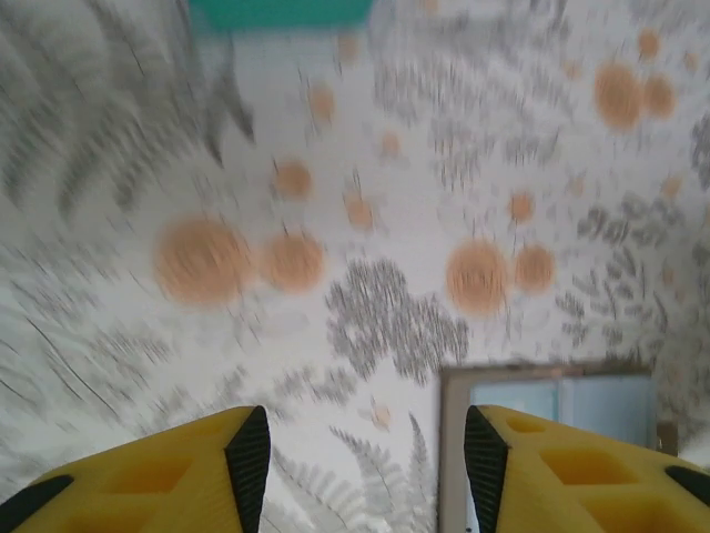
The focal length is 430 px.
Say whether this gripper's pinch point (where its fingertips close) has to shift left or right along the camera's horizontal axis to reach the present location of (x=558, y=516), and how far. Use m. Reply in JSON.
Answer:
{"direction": "right", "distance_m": 0.023}

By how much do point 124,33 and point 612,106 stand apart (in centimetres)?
29.6

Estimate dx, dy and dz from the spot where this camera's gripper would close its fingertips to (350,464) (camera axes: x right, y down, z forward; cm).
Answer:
(-0.6, 6.3, 11.9)

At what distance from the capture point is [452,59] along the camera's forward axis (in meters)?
0.248

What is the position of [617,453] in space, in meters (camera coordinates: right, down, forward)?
(0.040, 0.029, 0.066)

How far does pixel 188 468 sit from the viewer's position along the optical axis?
6.8 cm

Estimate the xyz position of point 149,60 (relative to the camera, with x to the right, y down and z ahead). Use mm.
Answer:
(-93, -92, 190)

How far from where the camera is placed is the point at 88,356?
0.577ft

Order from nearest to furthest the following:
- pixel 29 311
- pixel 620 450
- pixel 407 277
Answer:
pixel 620 450
pixel 29 311
pixel 407 277

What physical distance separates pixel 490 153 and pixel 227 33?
155 mm

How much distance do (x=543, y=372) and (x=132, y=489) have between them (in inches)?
9.37

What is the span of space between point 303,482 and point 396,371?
0.228 ft

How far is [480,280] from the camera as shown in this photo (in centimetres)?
24.6

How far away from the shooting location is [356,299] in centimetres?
21.9

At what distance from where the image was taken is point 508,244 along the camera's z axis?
0.254m

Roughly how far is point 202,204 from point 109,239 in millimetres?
41

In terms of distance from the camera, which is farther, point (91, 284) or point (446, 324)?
point (446, 324)

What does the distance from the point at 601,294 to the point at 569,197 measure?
6.7cm

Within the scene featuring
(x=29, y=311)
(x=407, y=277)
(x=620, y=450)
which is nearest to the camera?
(x=620, y=450)

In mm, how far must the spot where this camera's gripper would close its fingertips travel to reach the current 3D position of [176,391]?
125

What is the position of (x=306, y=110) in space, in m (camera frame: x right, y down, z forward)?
(-0.026, -0.078, 0.215)

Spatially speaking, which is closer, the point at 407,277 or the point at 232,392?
the point at 232,392

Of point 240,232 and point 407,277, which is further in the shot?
point 407,277

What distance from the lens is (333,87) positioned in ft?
0.724

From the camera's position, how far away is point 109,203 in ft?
0.596

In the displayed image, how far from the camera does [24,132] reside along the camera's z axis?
173 millimetres

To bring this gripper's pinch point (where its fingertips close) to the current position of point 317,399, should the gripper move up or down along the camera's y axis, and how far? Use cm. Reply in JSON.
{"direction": "down", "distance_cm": 2.9}
